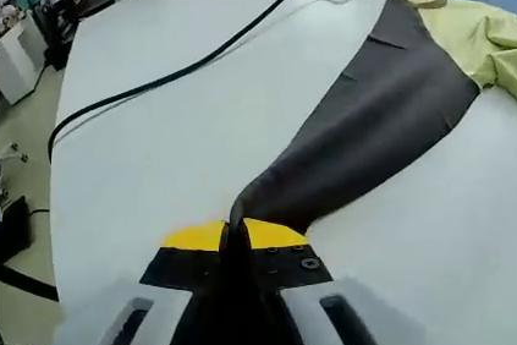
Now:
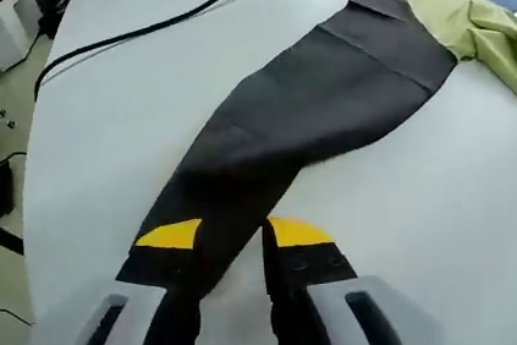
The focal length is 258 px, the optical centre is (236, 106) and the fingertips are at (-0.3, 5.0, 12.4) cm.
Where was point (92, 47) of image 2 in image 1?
[102, 103]
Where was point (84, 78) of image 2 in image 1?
[99, 140]
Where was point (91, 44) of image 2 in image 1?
[100, 100]
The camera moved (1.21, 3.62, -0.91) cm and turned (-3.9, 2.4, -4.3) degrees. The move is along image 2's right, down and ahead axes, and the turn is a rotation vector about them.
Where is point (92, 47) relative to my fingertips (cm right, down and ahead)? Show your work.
In image 1: (102, 103)
Lens distortion: too large to triangulate
Depth ≈ 27.9 cm
Right of the camera ≈ -18.0 cm
Down from the camera ≈ -7.4 cm
From the fingertips = (right, down, depth) − fingertips = (-18.0, -7.4, 27.9) − (-0.3, 5.0, 12.4) = (-17.7, -12.4, 15.5) cm
Between the fingers? no
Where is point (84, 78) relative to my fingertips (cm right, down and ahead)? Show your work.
In image 1: (99, 140)
Lens distortion: too large to triangulate
Depth ≈ 24.7 cm
Right of the camera ≈ -16.7 cm
Down from the camera ≈ -3.0 cm
From the fingertips = (right, down, depth) − fingertips = (-16.7, -3.0, 24.7) − (-0.3, 5.0, 12.4) = (-16.4, -8.0, 12.3) cm
Between the fingers? no
